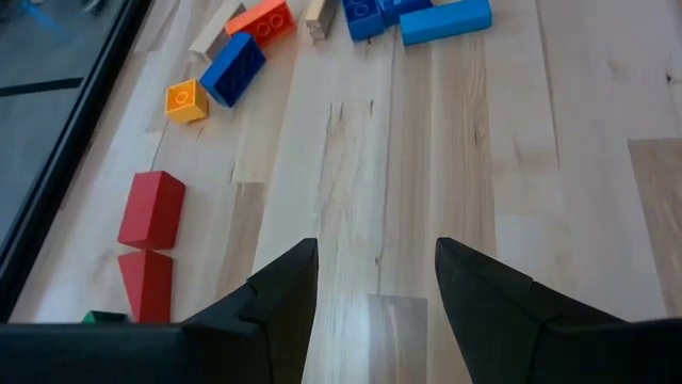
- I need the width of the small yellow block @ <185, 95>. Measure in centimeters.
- 4.0 centimetres.
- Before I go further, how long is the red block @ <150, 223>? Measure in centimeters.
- 6.3 centimetres.
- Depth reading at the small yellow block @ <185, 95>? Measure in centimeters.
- 33.1 centimetres.
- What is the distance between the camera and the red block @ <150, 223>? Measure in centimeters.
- 27.0 centimetres.
